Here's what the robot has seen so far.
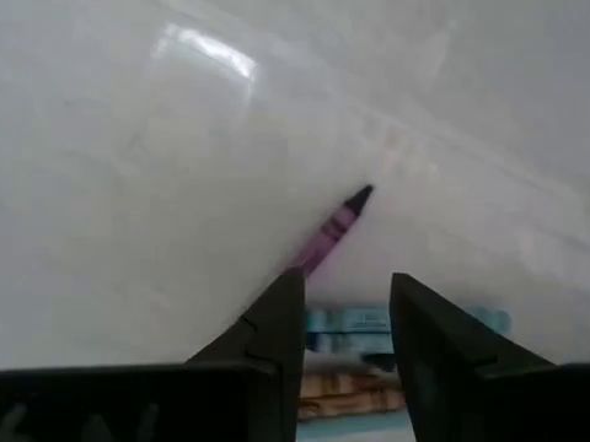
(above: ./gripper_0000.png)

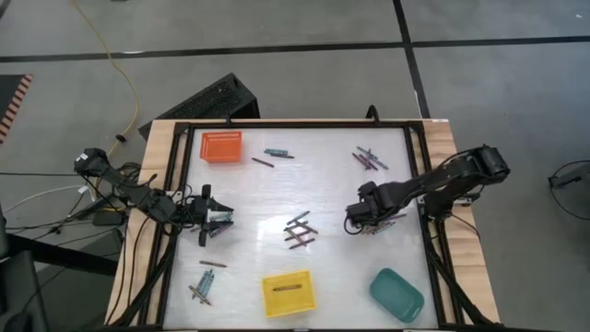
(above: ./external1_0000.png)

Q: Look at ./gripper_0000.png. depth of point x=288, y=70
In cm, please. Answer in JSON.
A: {"answer_cm": 15.0}
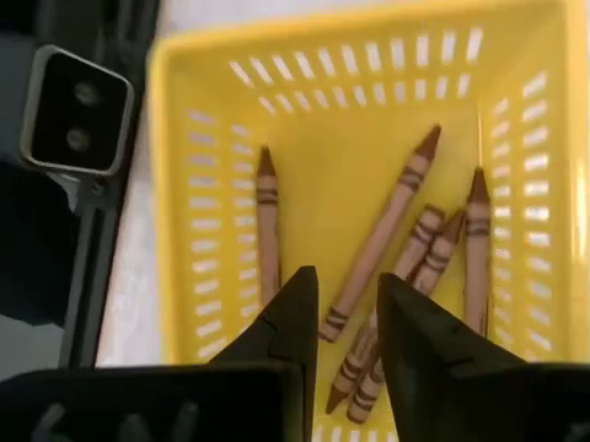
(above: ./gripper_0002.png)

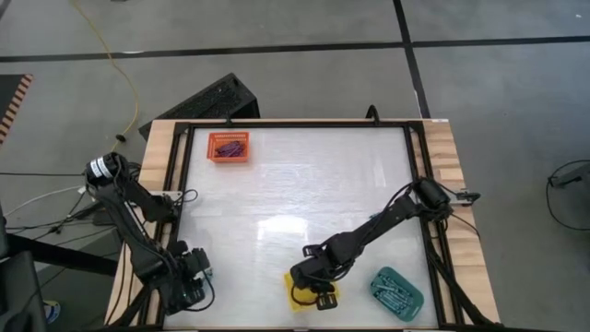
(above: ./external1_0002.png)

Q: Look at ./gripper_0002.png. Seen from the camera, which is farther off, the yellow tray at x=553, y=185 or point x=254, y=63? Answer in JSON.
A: {"answer": "point x=254, y=63"}
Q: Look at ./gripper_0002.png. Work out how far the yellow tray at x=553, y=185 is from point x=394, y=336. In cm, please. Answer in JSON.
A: {"answer_cm": 5.6}
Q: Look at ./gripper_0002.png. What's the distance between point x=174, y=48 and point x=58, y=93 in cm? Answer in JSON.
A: {"answer_cm": 5.8}
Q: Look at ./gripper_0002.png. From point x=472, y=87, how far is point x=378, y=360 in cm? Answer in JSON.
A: {"answer_cm": 10.4}
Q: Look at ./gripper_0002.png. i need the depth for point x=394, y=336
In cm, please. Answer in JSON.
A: {"answer_cm": 8.8}
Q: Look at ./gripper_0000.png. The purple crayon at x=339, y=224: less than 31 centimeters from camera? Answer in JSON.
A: {"answer": true}
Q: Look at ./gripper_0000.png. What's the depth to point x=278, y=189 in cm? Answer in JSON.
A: {"answer_cm": 15.5}
